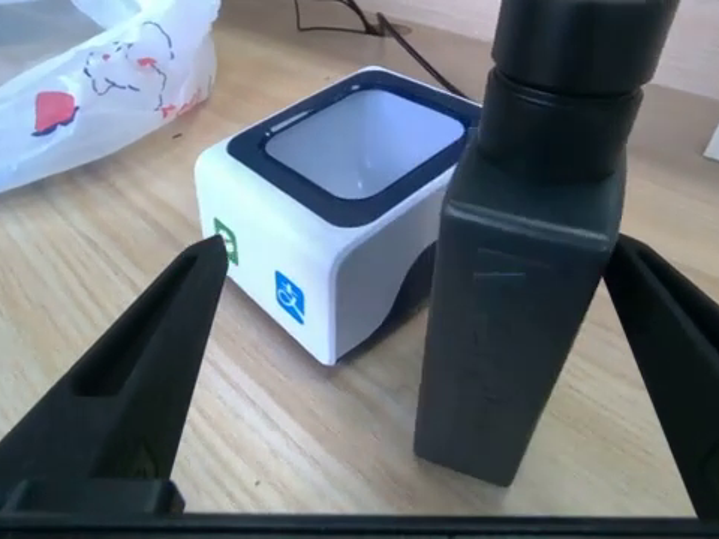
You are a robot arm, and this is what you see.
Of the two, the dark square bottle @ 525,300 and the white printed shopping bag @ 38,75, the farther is the white printed shopping bag.
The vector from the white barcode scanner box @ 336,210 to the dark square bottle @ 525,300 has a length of 8.6 centimeters.
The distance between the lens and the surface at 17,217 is 28.4 centimeters.
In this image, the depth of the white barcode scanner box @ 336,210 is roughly 17.0 centimeters.
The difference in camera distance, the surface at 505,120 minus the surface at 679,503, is -5.2 centimeters.
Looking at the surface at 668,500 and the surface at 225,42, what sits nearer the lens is the surface at 668,500.
